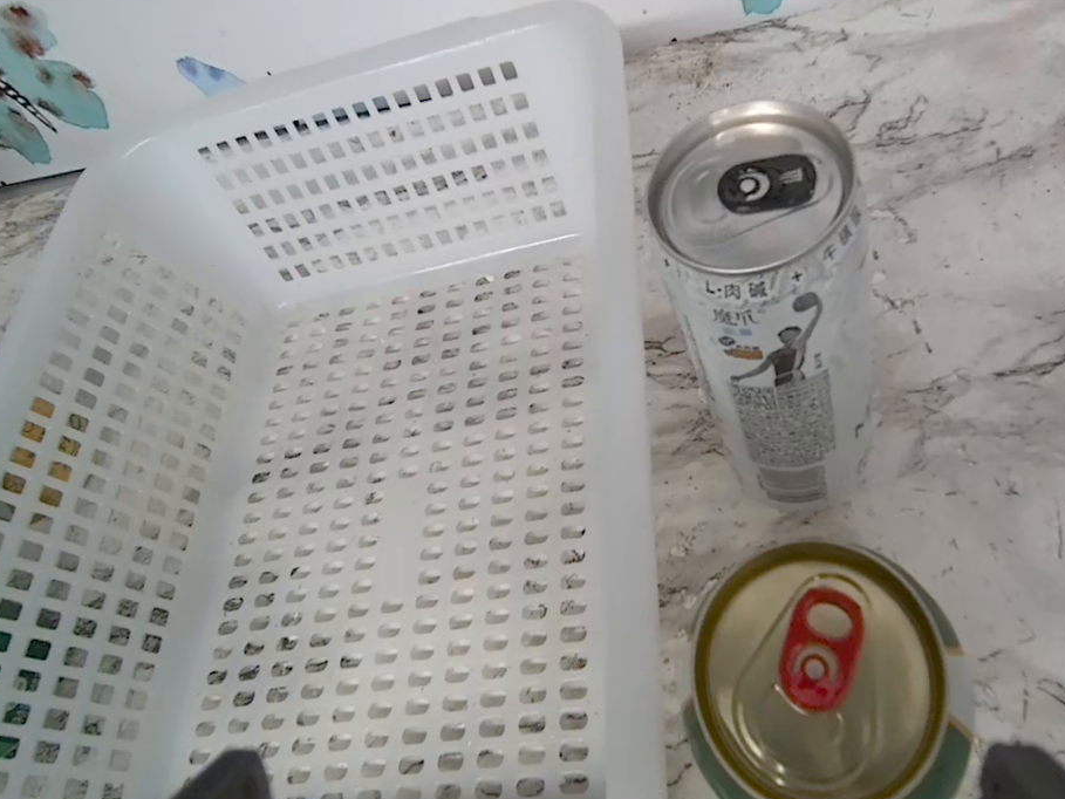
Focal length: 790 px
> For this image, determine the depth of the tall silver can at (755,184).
Around 20.2 centimetres.
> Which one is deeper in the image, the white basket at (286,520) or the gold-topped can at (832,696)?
The white basket is more distant.
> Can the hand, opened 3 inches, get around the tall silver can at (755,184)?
yes
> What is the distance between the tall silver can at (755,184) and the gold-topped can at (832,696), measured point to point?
They're about 11.4 centimetres apart.
